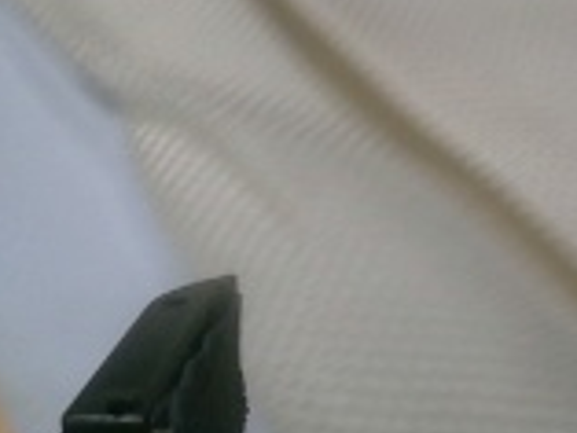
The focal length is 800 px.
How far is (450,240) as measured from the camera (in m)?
0.185

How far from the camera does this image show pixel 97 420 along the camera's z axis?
0.231 feet

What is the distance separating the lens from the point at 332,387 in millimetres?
156

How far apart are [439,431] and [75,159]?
110 mm

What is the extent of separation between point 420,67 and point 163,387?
0.169m

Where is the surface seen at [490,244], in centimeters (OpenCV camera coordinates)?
(4.8, 0.7, 18.5)

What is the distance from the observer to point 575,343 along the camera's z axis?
166 mm

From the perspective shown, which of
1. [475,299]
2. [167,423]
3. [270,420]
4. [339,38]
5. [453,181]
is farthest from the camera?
[339,38]

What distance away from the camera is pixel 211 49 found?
229 mm

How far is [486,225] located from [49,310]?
0.100 m

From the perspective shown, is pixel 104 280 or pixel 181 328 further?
pixel 104 280

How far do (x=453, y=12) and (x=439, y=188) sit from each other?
7.3 cm

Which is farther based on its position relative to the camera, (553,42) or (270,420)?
(553,42)

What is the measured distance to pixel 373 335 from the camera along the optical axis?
6.48 inches

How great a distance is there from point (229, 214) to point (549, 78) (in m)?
0.103

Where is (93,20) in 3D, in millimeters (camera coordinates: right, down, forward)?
(-53, -54, 235)

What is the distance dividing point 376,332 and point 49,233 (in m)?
0.078

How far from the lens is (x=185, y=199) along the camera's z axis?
0.614 feet

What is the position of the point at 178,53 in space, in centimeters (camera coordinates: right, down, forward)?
(-2.9, -4.4, 22.6)

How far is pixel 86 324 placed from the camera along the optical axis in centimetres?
17.1

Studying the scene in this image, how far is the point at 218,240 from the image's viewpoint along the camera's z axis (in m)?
0.179

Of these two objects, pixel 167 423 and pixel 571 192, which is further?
pixel 571 192

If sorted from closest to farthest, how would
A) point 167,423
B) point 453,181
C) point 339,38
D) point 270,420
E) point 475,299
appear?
point 167,423, point 270,420, point 475,299, point 453,181, point 339,38
